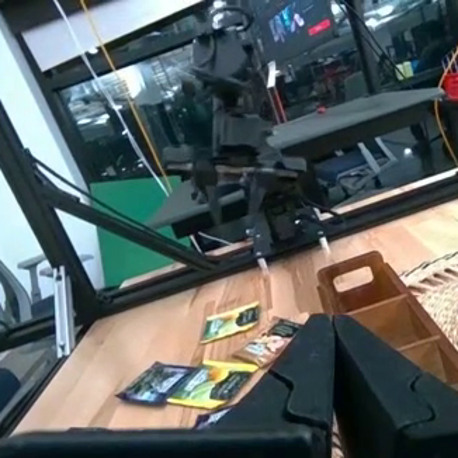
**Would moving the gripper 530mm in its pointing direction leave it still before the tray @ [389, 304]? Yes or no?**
No.

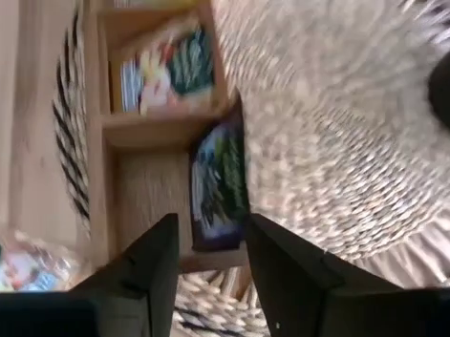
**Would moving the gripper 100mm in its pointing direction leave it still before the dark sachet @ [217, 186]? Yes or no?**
No.

